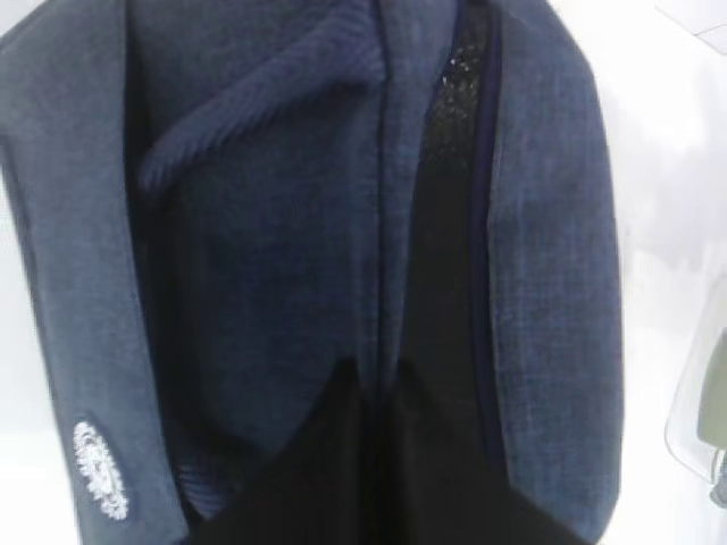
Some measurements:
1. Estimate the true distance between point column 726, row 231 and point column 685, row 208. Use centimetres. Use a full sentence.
The vector from point column 726, row 231 to point column 685, row 208 has a length of 6.0 centimeters.
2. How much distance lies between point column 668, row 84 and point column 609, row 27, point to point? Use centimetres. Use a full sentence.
Measured point to point, point column 668, row 84 and point column 609, row 27 are 7.8 centimeters apart.
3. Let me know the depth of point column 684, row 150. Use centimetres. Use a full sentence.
The camera's distance to point column 684, row 150 comes out to 48.0 centimeters.
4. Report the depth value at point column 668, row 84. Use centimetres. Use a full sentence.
Point column 668, row 84 is at a depth of 47.1 centimeters.
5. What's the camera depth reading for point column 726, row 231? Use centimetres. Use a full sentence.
Point column 726, row 231 sits 50.8 centimeters from the camera.
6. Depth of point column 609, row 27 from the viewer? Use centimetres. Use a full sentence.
Point column 609, row 27 is at a depth of 44.0 centimeters.
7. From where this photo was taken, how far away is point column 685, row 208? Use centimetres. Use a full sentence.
From the viewpoint of this photo, point column 685, row 208 is 48.3 centimeters away.
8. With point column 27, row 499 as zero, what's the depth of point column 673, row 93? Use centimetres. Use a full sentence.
The additional distance from the camera to point column 673, row 93, beyond point column 27, row 499, is 22.9 centimeters.
